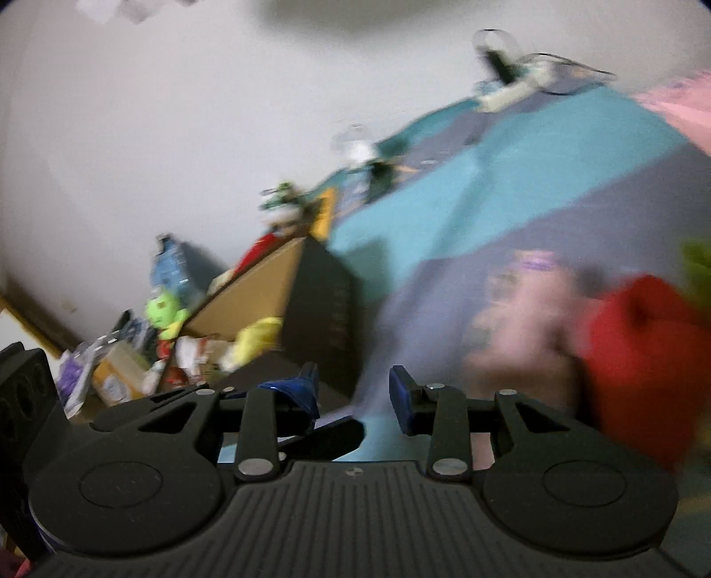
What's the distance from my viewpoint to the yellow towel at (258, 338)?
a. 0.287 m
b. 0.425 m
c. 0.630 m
b.
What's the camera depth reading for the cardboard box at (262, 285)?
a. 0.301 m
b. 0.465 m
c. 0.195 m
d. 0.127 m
b.
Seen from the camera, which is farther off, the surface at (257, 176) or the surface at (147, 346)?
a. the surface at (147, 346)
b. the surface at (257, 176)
a.
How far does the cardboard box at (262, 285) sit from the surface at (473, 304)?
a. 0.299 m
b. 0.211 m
a.
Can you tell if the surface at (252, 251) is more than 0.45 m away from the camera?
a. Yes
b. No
a.
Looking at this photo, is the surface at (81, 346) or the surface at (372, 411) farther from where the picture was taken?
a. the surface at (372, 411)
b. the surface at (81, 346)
b.
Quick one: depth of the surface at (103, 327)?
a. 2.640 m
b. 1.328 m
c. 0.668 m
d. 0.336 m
b.
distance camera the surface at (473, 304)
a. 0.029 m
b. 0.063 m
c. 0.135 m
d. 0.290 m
d.
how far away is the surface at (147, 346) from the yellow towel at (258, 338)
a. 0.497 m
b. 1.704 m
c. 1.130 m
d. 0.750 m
d.
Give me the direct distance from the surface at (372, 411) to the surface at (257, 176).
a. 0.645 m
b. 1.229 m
a.
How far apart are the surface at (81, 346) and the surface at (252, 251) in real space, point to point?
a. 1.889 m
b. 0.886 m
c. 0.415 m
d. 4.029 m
b.
